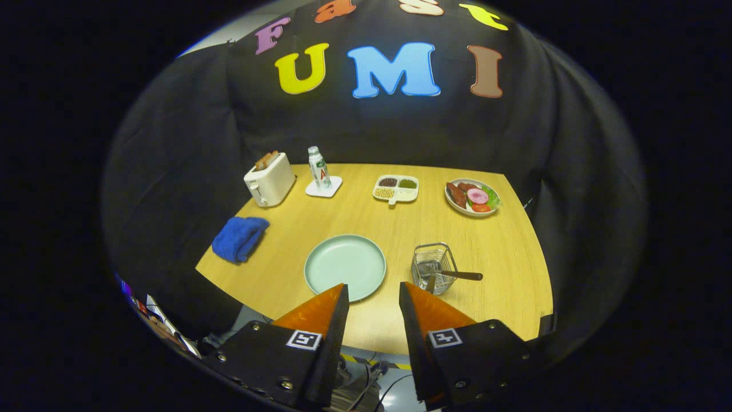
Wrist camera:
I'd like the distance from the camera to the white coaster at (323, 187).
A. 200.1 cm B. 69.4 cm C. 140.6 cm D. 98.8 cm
B
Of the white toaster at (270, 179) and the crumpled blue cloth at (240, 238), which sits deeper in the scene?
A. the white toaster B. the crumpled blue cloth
A
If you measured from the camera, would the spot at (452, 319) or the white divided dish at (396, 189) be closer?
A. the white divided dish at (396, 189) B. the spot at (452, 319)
B
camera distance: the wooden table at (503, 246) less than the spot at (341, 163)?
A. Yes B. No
A
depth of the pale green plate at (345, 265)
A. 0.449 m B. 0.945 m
A
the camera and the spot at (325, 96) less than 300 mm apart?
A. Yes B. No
B
